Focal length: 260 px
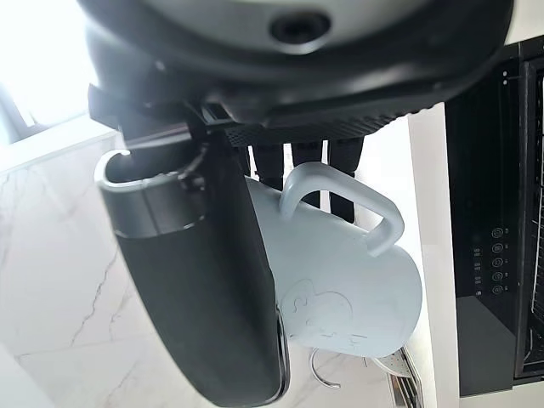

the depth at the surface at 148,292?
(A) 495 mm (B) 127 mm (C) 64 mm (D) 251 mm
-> (C) 64 mm
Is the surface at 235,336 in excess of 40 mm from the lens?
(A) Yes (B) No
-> (A) Yes
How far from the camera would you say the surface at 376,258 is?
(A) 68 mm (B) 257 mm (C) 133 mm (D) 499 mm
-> (C) 133 mm
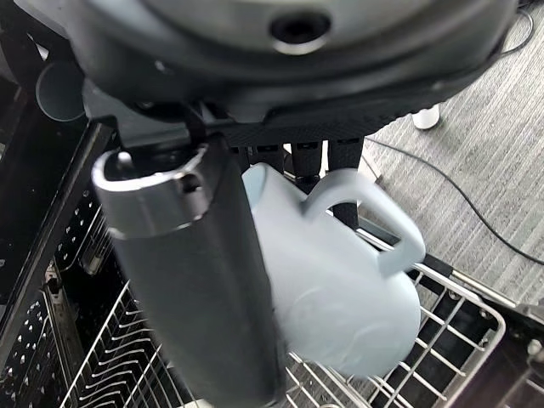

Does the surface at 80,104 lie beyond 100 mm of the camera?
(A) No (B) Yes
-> (B) Yes
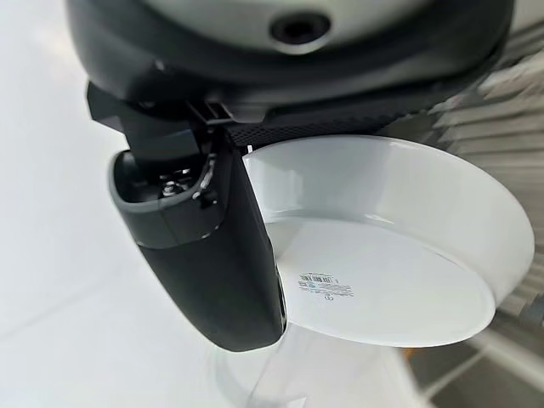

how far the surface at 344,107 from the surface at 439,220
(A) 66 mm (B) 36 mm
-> (A) 66 mm
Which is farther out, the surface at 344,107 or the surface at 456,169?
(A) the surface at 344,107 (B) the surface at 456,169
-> (B) the surface at 456,169
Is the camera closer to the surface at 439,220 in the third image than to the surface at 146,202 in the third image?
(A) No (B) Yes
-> (A) No
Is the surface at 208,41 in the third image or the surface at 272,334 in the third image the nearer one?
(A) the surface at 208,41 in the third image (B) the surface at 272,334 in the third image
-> (A) the surface at 208,41 in the third image
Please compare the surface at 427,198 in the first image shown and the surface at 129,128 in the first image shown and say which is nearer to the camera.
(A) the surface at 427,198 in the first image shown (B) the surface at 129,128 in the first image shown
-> (B) the surface at 129,128 in the first image shown
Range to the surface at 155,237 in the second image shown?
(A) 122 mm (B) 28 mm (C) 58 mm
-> (C) 58 mm
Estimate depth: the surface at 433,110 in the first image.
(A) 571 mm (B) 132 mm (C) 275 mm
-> (C) 275 mm
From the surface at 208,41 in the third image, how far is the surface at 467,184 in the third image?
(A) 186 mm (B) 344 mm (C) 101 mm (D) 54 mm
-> (C) 101 mm
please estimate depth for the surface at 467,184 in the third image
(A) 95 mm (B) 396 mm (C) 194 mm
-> (A) 95 mm
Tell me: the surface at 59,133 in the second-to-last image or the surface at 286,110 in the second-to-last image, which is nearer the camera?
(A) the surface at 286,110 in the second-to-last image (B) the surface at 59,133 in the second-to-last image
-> (A) the surface at 286,110 in the second-to-last image
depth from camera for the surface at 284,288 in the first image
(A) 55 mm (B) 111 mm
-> (B) 111 mm
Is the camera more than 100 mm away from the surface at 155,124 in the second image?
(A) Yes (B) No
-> (B) No
